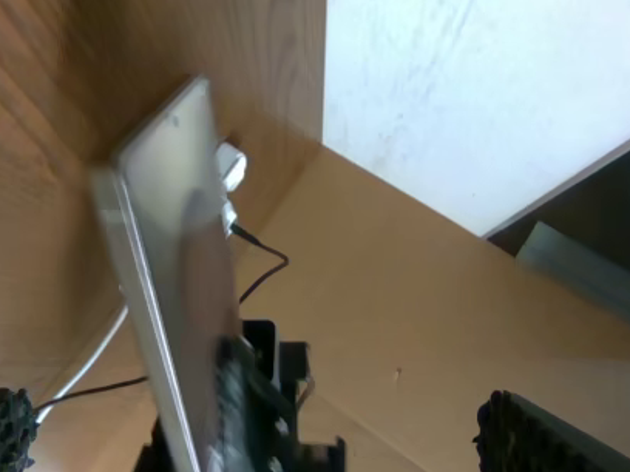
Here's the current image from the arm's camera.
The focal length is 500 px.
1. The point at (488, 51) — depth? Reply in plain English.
The point at (488, 51) lies at roughly 54.5 centimetres from the camera.
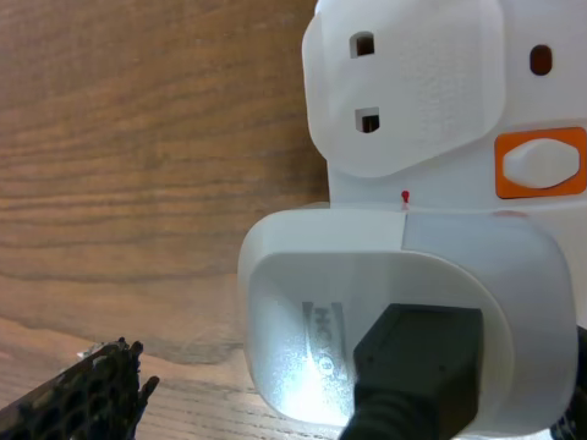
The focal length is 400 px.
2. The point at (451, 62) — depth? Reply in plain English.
The point at (451, 62) lies at roughly 8.8 centimetres from the camera.
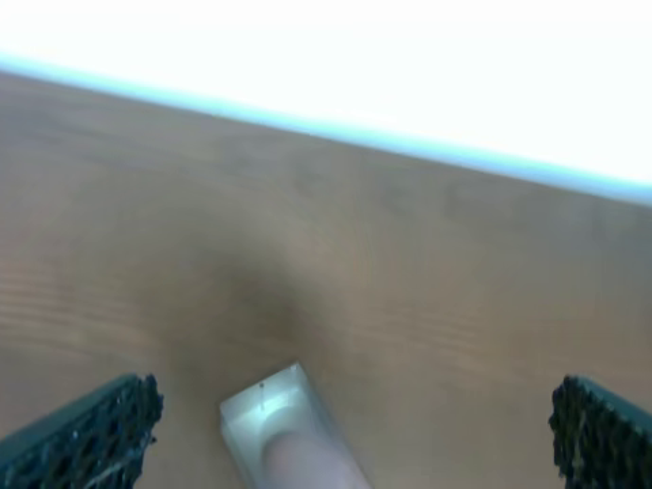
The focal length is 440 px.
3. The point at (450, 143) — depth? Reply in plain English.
The point at (450, 143) lies at roughly 64.2 centimetres from the camera.
